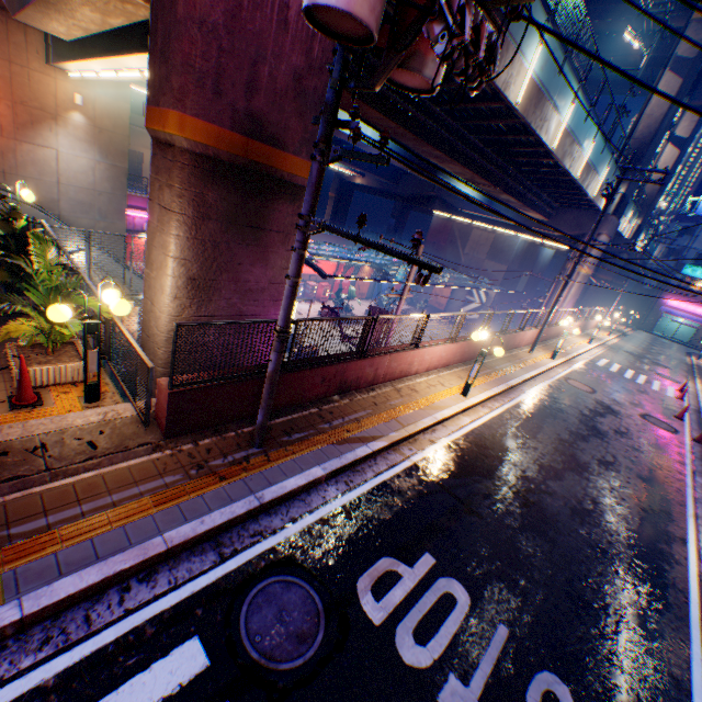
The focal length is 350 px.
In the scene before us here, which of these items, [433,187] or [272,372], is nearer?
[272,372]

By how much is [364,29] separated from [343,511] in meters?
6.57

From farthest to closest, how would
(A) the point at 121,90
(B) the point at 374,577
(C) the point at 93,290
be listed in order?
(A) the point at 121,90, (C) the point at 93,290, (B) the point at 374,577

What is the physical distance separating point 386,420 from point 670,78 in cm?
3343

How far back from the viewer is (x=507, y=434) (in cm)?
1031

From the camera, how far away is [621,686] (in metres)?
4.72

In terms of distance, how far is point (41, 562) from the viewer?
398 cm

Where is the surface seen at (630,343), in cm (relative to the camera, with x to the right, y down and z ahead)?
(2776, -71, 3491)

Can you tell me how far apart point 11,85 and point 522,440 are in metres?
24.7

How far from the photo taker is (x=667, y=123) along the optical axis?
2589 cm

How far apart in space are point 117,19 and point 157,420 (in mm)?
9752

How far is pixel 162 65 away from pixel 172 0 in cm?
83

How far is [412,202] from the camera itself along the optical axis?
39.9 m

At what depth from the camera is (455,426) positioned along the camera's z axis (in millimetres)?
9906

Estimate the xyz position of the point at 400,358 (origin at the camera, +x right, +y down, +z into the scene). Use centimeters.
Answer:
(151, 22, 1062)

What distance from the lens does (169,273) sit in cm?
661

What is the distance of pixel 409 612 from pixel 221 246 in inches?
272

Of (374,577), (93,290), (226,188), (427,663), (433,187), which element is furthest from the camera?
(433,187)

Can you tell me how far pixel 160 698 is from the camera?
3.41 metres

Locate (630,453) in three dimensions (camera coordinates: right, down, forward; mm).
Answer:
(9152, 3362, 11508)

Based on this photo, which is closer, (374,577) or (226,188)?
(374,577)

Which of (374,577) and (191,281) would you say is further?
(191,281)

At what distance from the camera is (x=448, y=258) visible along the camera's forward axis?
47.0 metres
